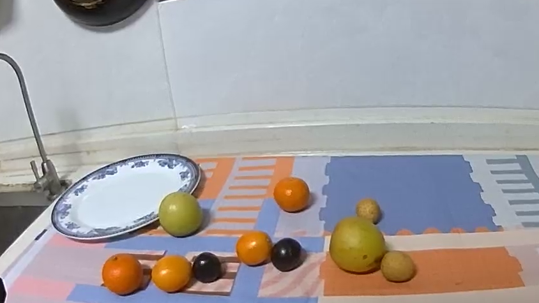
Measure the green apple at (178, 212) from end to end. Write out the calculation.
Actual size ≈ 4.9 cm
Endpoints: (172, 192), (187, 236)
Size in pixels = √((187 − 172)² + (236 − 192)²) = 46 px
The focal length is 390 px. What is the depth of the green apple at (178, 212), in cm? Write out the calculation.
Depth = focal length × actual size / size in pixels = 390 × 4.9 / 46 = 41.5 cm
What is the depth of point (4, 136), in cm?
60.7
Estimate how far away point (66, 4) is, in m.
0.452
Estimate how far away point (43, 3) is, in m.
0.474
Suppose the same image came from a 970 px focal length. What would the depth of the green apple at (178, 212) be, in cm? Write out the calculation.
Depth = focal length × actual size / size in pixels = 970 × 4.9 / 46 = 103.3 cm
